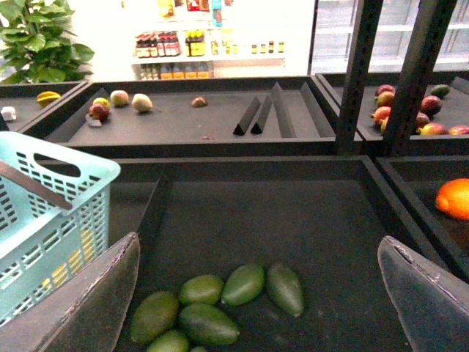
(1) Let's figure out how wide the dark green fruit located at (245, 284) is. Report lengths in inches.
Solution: 2.7 in
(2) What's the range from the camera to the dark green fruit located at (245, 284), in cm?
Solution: 52.2 cm
